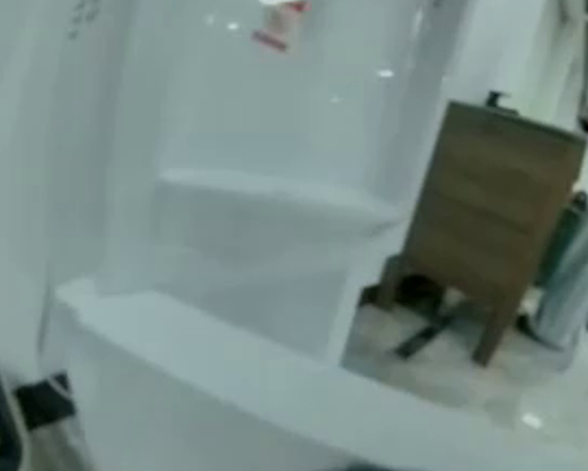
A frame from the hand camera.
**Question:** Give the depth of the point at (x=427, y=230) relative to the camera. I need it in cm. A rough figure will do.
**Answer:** 99 centimetres

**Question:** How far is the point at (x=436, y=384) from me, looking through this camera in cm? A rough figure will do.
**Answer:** 74 centimetres

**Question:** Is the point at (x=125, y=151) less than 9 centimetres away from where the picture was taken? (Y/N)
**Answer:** N

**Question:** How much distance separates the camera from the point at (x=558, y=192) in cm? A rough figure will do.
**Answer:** 72 centimetres

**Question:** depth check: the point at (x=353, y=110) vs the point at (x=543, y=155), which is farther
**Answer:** the point at (x=543, y=155)

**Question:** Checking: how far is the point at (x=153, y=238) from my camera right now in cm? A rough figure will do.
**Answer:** 18 centimetres

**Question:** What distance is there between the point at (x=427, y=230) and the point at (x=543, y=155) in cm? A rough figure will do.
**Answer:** 41 centimetres

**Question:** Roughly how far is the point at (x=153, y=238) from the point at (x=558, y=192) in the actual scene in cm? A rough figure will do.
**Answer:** 95 centimetres

